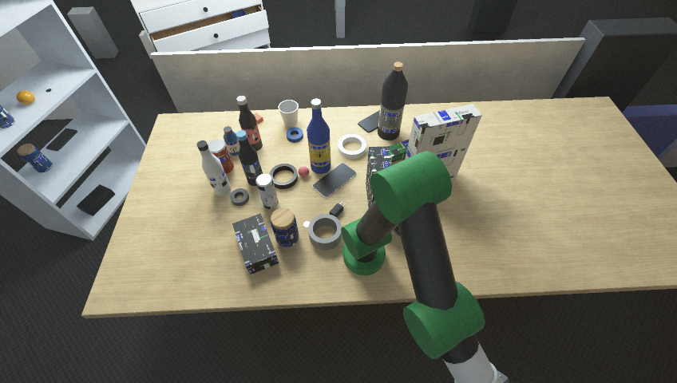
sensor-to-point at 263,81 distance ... 1.59 m.
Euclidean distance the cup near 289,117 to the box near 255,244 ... 0.56 m.
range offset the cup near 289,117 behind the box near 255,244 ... 0.33 m.
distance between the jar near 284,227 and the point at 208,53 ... 0.91 m.
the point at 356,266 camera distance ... 1.03 m.
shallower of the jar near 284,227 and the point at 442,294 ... The point at 442,294.
